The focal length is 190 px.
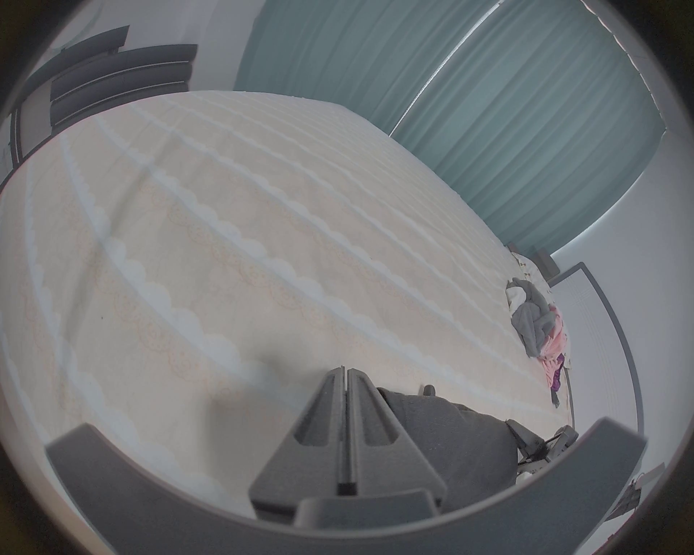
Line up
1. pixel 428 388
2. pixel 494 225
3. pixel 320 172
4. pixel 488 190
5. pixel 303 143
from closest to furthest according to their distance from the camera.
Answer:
1. pixel 428 388
2. pixel 320 172
3. pixel 303 143
4. pixel 488 190
5. pixel 494 225

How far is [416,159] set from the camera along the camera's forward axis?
88.2cm

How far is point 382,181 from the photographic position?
0.38 m

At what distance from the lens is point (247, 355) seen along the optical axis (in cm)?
10.7

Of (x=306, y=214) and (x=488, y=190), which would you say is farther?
(x=488, y=190)

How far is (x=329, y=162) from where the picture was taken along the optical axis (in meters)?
0.30

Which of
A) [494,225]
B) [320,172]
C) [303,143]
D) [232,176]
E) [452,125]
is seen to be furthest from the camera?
[494,225]

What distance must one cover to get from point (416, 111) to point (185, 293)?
1576 mm

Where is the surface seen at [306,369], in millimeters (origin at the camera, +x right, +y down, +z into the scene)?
(-28, 64, 121)

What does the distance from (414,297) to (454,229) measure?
367 millimetres

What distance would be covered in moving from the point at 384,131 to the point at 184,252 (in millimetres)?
1535

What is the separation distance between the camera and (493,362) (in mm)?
245

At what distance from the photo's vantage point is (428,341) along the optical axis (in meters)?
0.19

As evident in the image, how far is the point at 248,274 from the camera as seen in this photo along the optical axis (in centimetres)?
13.5

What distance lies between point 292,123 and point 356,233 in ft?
1.16

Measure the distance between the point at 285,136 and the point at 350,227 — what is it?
244mm

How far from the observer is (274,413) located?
0.314 ft

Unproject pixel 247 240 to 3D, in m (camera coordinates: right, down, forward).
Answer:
(-0.086, -0.032, 0.149)

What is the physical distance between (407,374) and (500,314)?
1.168ft

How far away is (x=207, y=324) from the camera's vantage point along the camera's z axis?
103 mm

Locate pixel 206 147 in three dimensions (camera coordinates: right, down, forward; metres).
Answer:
(-0.185, -0.171, 0.180)

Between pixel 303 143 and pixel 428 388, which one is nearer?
pixel 428 388

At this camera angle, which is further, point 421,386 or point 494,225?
point 494,225
